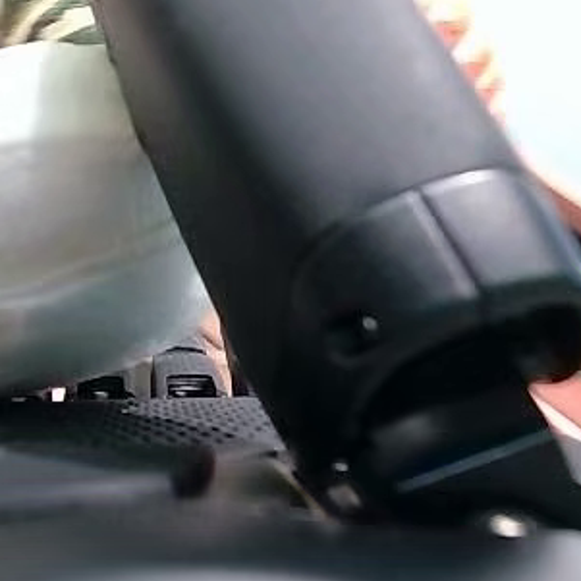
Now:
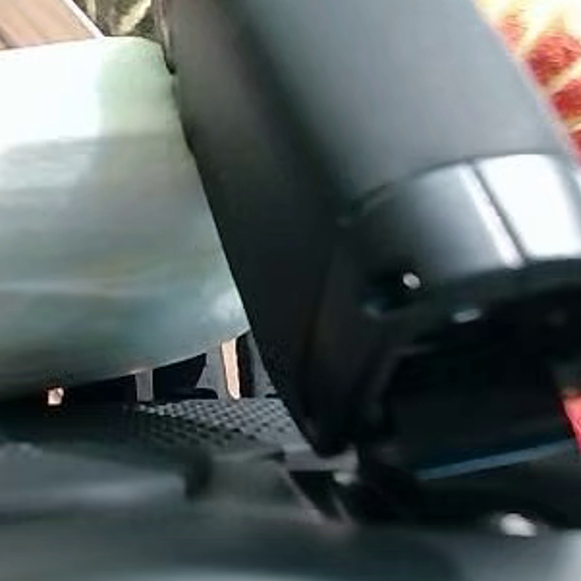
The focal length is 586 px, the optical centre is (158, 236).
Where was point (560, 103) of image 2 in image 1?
hidden
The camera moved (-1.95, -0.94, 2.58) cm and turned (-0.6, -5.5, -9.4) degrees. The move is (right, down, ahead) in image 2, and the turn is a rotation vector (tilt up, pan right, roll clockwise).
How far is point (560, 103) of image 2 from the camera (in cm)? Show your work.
In image 1: hidden, so can't triangulate
Estimated depth: about 41.2 cm
